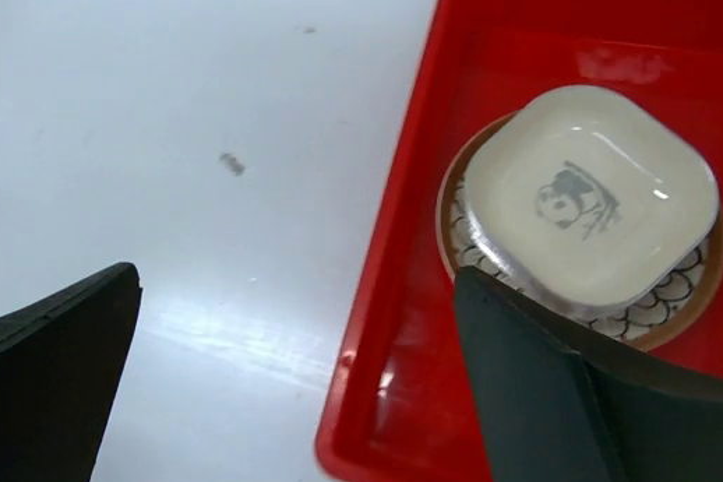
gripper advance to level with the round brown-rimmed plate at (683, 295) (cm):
12.1
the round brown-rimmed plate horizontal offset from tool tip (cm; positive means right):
+26.7
